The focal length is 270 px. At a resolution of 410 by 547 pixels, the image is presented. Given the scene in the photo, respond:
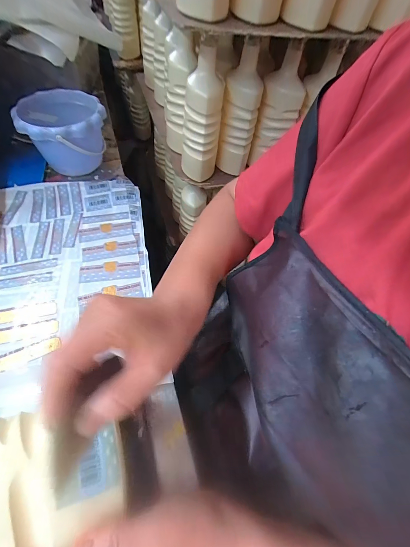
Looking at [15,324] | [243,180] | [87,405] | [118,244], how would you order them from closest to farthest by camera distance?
[87,405] → [243,180] → [15,324] → [118,244]

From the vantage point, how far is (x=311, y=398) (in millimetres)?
201

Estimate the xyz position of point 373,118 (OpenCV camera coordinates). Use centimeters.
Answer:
(11.5, -10.5, 18.1)

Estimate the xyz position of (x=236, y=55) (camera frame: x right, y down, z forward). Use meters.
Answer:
(0.061, -0.428, 0.521)

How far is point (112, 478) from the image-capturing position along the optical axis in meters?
0.20

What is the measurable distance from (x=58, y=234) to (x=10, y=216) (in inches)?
3.96

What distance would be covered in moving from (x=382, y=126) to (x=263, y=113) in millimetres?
405

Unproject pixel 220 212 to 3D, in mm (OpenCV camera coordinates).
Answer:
(20, -79, 344)

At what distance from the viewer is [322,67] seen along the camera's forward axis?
1.579 ft

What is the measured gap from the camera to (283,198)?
0.902 ft

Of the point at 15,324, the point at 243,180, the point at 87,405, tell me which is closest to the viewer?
the point at 87,405

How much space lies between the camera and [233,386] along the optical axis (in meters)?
0.33

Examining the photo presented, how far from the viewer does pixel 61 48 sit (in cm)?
52.1

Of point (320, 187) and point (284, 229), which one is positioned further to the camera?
point (284, 229)

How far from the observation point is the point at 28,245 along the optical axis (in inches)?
17.87

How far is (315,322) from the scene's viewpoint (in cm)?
20.2

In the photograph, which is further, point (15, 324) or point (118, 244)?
point (118, 244)

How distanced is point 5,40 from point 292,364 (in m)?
0.74

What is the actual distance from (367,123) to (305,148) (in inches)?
2.14

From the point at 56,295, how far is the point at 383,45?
450 millimetres

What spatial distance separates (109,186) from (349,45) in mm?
509

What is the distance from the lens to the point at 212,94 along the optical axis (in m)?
0.45

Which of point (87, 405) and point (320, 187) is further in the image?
point (320, 187)
